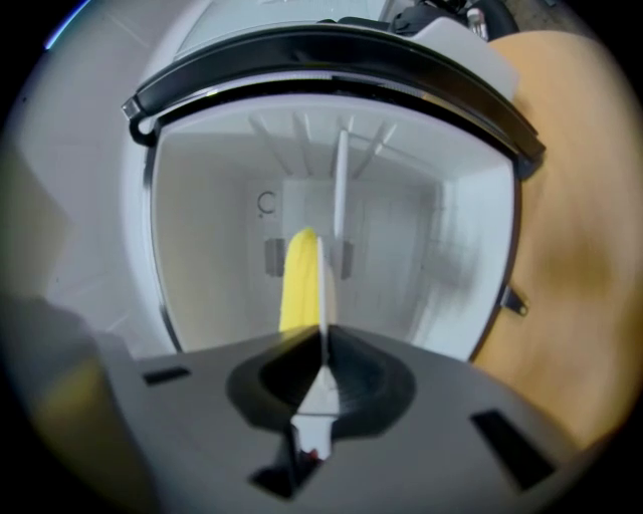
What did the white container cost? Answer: Can't tell from the photo.
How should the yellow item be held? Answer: Grip it gently but firmly so it isn't squashed or dropped.
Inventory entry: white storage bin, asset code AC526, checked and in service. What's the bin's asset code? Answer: The bin's asset code is AC526.
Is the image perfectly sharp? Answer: No, it's somewhat blurry.
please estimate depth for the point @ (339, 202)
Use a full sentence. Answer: In camera coordinates, the point @ (339, 202) has a depth of 14.6 cm.
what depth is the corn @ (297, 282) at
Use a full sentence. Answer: Measured from the camera, the corn @ (297, 282) is 13.6 cm away.
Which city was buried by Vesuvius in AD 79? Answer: Pompeii was buried when Vesuvius erupted in AD 79.
